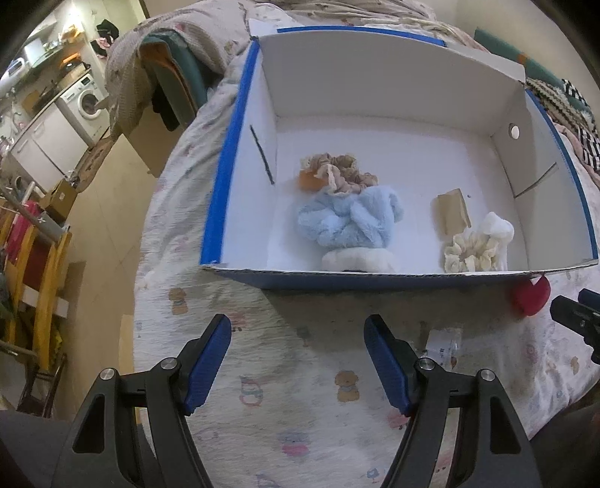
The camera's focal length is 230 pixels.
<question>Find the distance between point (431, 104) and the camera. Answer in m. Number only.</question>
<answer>0.212</answer>
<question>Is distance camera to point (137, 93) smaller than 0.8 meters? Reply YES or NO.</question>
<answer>YES</answer>
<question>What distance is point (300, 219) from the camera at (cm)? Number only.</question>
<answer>20.0</answer>
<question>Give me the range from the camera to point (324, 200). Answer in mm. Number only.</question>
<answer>203</answer>
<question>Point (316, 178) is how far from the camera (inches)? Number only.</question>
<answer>8.8</answer>
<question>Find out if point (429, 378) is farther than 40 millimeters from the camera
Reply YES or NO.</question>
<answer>YES</answer>
